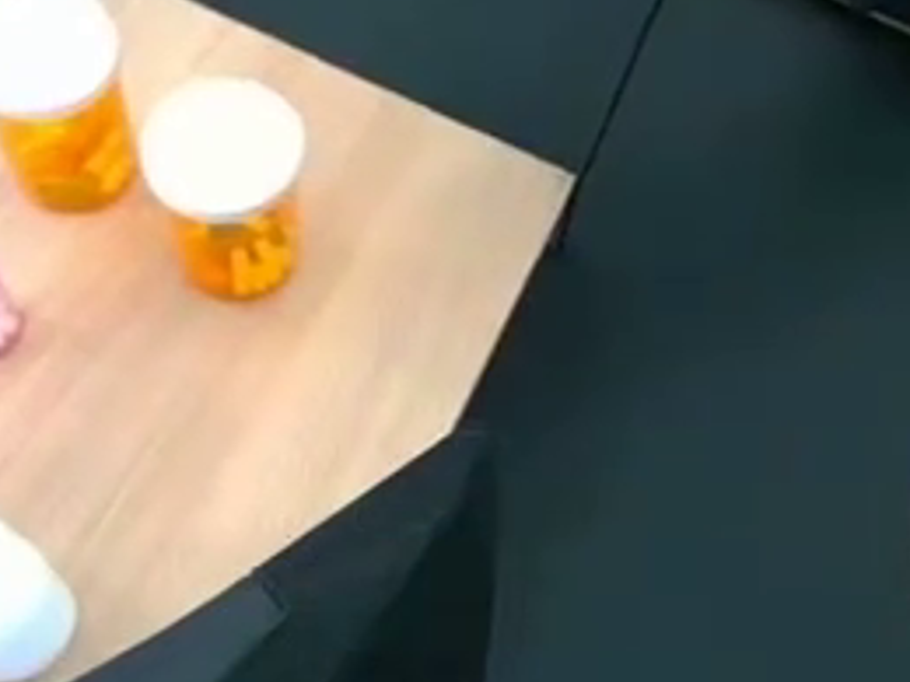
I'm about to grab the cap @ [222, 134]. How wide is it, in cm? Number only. 4.6
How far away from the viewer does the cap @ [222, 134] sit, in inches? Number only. 12.8
